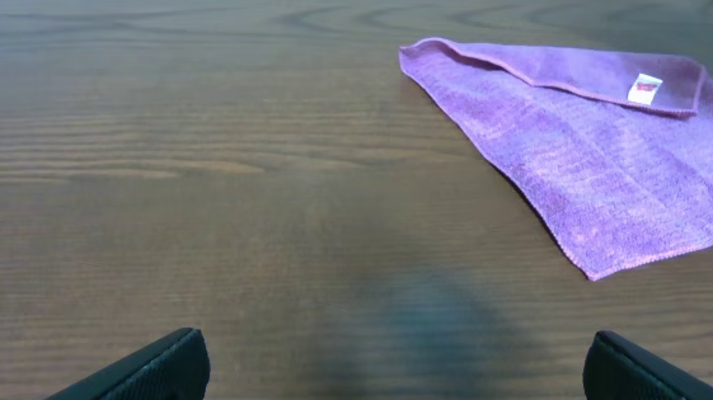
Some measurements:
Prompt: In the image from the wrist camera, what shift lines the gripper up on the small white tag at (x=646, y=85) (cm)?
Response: Right by 24.8 cm, up by 0.2 cm.

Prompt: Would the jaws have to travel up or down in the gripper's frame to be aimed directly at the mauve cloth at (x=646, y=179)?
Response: Down.

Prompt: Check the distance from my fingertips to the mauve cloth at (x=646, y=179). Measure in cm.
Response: Approximately 30.5 cm.

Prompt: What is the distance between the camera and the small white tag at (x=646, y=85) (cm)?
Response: Approximately 40.2 cm.

